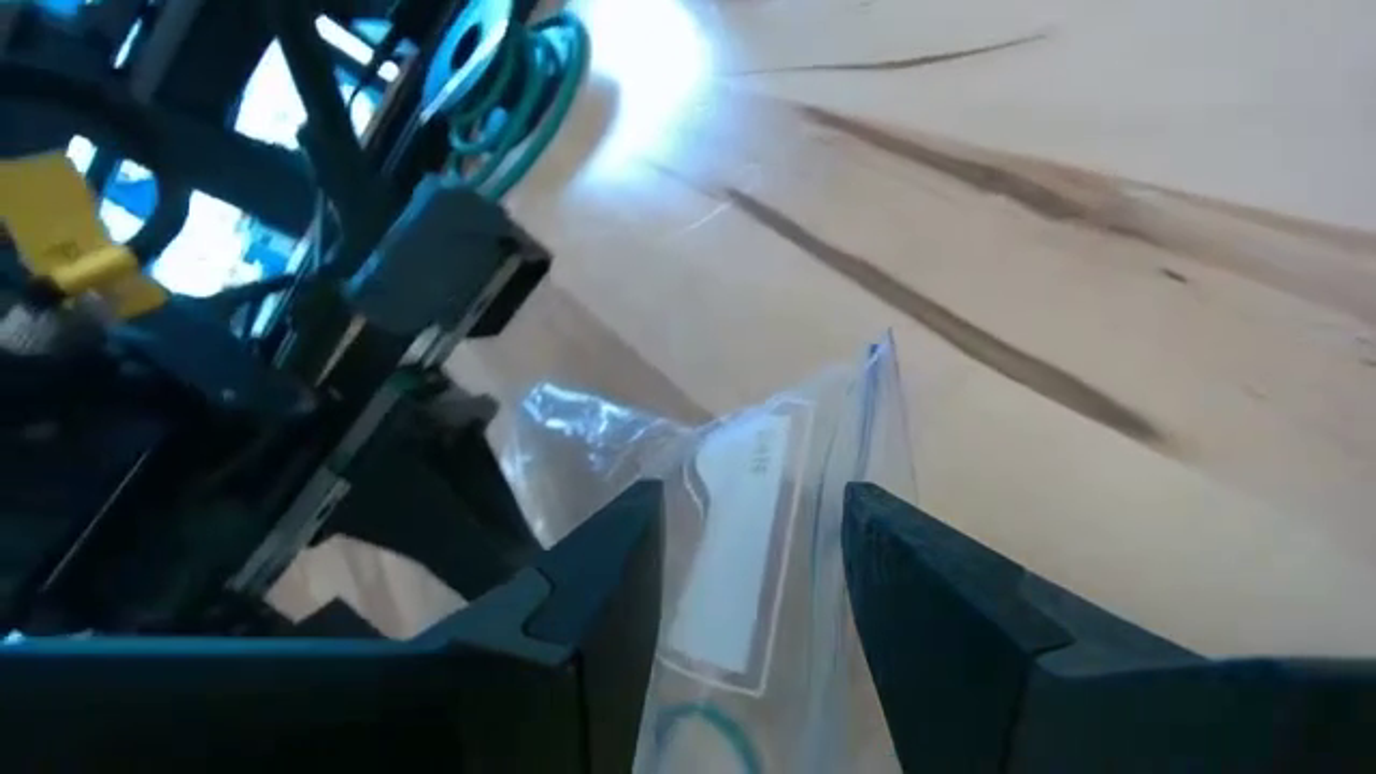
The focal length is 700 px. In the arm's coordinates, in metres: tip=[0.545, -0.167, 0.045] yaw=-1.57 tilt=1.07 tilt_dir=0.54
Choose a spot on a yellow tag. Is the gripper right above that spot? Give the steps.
Yellow tag: pixel (54, 226)
Spot straight below the gripper: (891, 563)
Gap right in the picture ≈ -0.092 m
Gap up in the picture ≈ 0.054 m
Picture right, in the arm's axes = (cos(yaw), sin(yaw)) = (cos(-1.57), sin(-1.57)) = (0.001, -1.000)
Picture up, in the arm's axes = (-sin(yaw), cos(yaw)) = (1.000, 0.001)
Move = gap right * picture right + gap up * picture up = -0.092 * (0.001, -1.000) + 0.054 * (1.000, 0.001) = (0.054, 0.092) m
New position = tip + move = (0.545, -0.167) + (0.054, 0.092) = (0.599, -0.075) m
Length of the move = sqrt(0.054^2 + 0.092^2) = 0.107 m
Lined up (within 0.02 m)? 0.107 >= 0.02, so no
